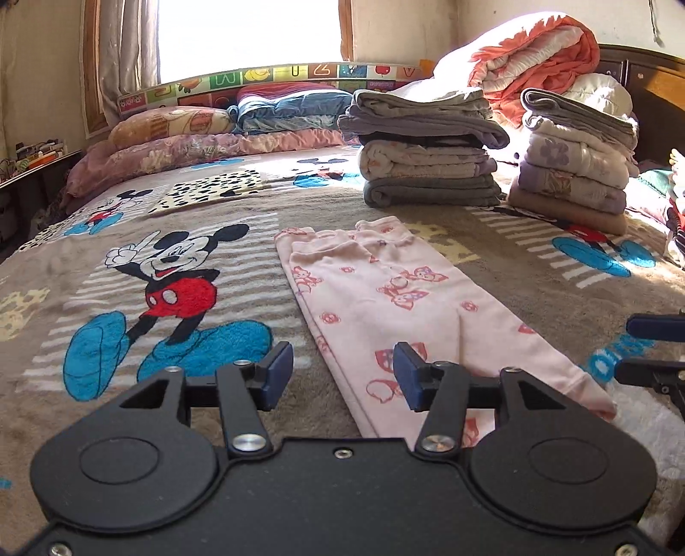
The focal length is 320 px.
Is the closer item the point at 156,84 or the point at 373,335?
the point at 373,335

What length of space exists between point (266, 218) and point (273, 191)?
17.5 centimetres

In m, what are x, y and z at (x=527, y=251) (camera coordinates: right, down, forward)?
(0.238, -0.032, 0.365)

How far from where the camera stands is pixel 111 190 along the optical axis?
907mm

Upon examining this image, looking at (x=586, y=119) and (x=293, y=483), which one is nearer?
(x=293, y=483)

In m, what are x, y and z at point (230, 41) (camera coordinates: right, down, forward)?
(-0.597, -1.233, 1.266)

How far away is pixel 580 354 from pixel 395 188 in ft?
1.219

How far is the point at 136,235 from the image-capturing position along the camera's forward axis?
0.480 m

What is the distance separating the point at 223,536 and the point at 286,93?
1565mm

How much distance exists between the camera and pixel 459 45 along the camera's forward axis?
155.0 cm

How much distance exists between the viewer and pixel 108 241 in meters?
0.463

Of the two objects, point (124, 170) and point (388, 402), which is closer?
point (388, 402)

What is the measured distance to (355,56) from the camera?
1.483 meters

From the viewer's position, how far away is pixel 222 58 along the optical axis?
51.34 inches

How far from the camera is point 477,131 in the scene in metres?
0.455

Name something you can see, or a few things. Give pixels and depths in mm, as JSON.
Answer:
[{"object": "Mickey Mouse blanket", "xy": [171, 278], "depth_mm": 331}, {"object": "pink printed garment", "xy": [385, 308], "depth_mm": 266}]

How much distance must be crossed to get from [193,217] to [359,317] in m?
0.416

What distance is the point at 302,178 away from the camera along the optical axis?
0.705 meters
